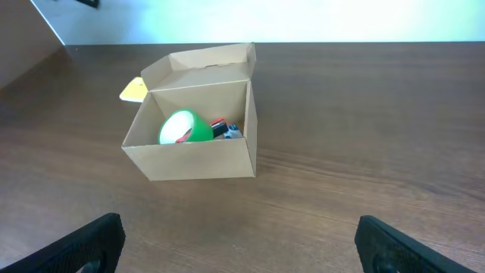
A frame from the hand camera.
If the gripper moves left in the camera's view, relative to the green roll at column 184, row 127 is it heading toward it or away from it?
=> toward it
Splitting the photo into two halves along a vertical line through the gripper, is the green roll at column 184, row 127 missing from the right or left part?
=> right
